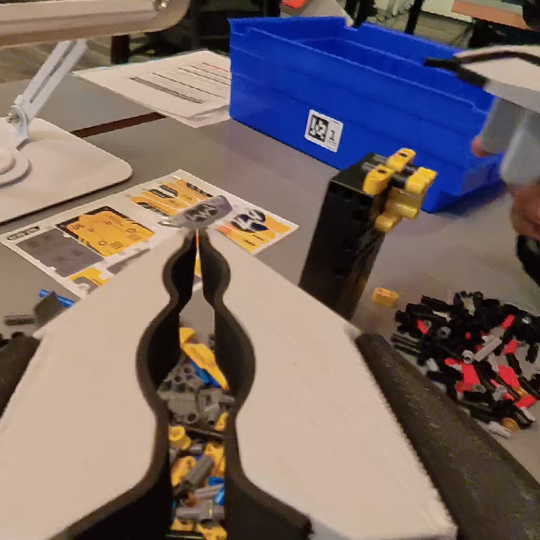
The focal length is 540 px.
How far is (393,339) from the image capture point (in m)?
0.34

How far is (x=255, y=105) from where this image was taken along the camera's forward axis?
0.60 meters

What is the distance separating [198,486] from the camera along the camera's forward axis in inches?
8.57

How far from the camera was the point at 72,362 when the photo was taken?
0.281ft

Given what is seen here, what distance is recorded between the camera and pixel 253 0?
2347 millimetres

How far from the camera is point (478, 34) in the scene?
6.103ft

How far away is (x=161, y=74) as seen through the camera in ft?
2.40

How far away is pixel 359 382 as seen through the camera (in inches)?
3.49

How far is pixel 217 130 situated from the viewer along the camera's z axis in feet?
1.96
